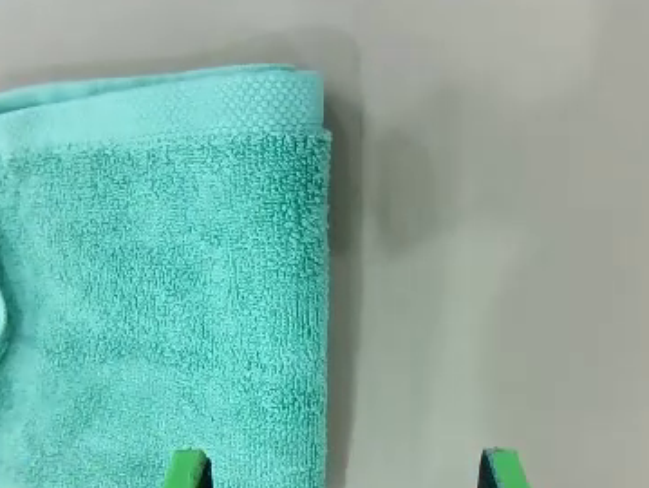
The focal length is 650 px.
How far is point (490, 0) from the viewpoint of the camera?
0.702 feet

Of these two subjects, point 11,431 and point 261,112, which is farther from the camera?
point 11,431

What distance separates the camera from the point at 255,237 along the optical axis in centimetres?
21.6

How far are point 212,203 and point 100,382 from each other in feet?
0.306

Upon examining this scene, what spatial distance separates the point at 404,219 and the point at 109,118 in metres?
0.113

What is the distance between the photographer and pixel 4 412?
25.6 cm

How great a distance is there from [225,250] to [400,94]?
0.082 metres

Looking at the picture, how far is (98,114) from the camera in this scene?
0.232 metres

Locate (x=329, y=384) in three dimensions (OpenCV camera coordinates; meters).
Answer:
(0.002, 0.054, 0.248)

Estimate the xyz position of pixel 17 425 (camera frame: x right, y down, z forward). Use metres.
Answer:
(-0.134, 0.076, 0.255)

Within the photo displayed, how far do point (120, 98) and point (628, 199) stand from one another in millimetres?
182

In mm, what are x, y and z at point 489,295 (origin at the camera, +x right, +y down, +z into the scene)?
(58, 18, 227)

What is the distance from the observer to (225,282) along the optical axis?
22.5 centimetres

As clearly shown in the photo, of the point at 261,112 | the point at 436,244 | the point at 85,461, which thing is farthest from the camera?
the point at 85,461

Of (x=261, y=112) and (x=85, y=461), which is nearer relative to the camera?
(x=261, y=112)

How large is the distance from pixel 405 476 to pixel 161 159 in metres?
0.151

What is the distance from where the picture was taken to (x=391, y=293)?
0.237m

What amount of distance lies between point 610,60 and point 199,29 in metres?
0.151

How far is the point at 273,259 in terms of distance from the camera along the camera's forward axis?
21.6cm

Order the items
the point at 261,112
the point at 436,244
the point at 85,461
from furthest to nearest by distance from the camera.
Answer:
1. the point at 85,461
2. the point at 436,244
3. the point at 261,112

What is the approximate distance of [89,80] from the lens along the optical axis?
0.797ft

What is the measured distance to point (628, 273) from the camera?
21.3cm

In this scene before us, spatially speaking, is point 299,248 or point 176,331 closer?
point 299,248
